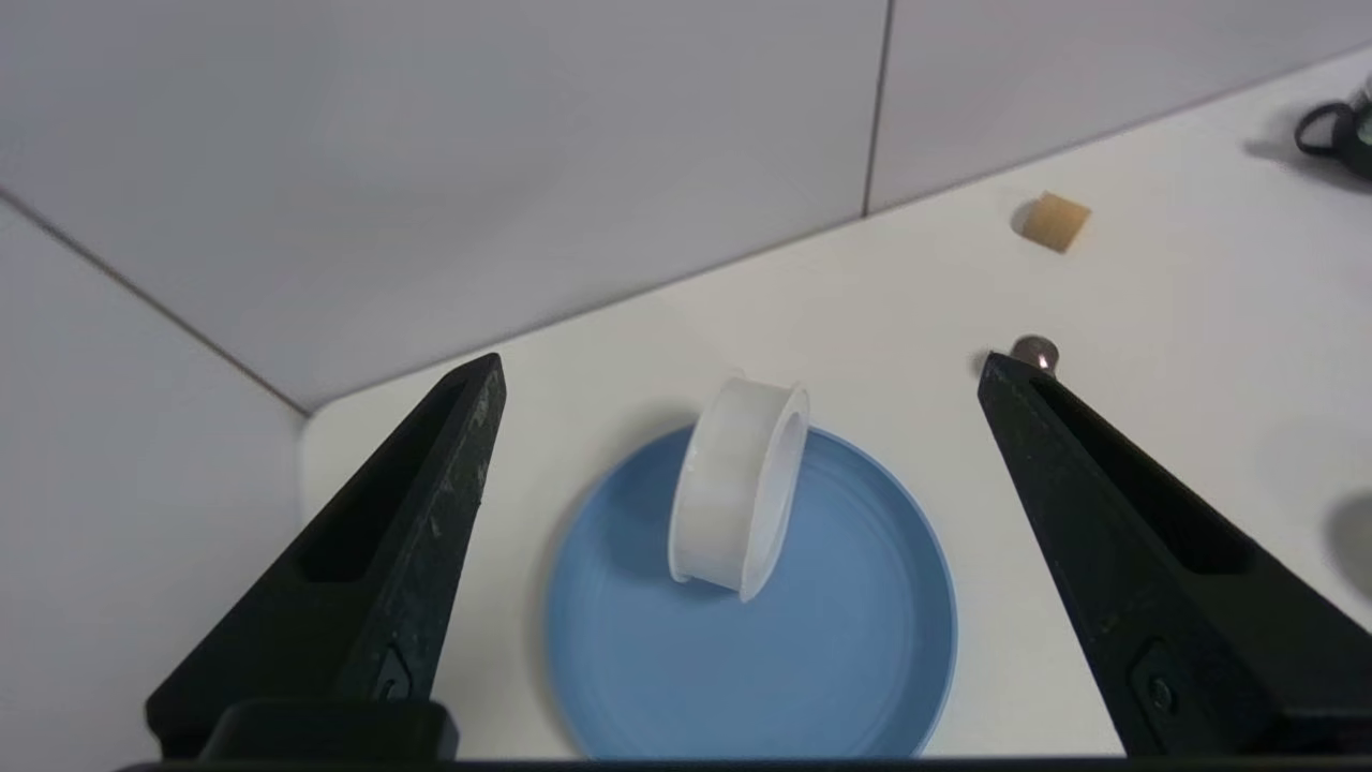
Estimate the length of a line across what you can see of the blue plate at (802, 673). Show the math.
True span ≈ 19.7 cm
Edges: (548, 593), (952, 593)
Span in the image = 952 - 548 = 404 px
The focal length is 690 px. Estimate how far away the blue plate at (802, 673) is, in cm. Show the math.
Depth = focal length × true span / span in the image = 690 × 19.7 / 404 = 33.6 cm
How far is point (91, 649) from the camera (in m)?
0.266
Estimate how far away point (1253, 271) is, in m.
0.415
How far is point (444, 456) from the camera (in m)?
0.094
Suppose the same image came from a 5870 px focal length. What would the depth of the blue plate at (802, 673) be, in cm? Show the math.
Depth = focal length × true span / span in the image = 5870 × 19.7 / 404 = 286.2 cm
